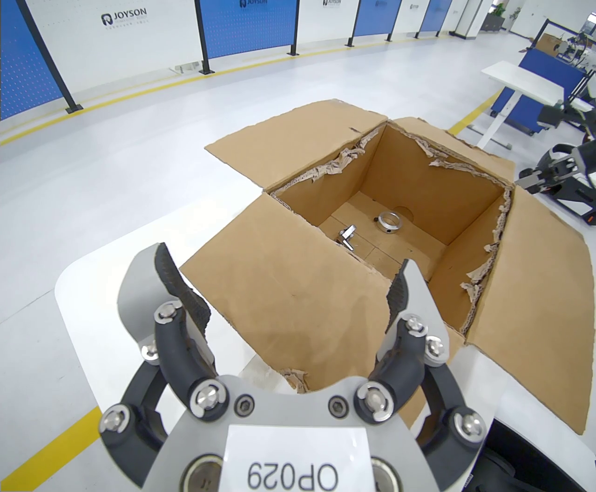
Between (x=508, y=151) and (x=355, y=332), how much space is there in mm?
3009

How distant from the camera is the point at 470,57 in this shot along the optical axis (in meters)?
4.014

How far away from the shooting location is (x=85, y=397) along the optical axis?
797 millimetres

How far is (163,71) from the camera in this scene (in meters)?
2.310

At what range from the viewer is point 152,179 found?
4.694ft

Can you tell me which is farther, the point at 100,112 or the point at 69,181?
the point at 100,112

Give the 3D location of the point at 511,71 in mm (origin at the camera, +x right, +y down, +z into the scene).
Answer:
(1755, -1424, 1538)

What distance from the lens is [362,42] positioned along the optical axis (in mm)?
3711

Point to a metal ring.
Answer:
[389,222]

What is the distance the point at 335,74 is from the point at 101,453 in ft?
12.479

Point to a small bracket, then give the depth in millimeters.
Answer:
(346, 235), 405 millimeters

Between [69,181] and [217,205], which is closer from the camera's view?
[217,205]

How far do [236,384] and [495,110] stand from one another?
395.7 cm

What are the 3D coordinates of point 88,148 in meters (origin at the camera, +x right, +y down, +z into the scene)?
(-1.490, -0.764, 1.563)

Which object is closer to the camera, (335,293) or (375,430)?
(375,430)

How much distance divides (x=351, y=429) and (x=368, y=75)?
375.8 cm

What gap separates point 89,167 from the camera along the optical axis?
1.450 metres

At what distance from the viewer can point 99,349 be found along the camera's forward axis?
0.920 feet

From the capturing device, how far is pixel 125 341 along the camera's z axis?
290 millimetres
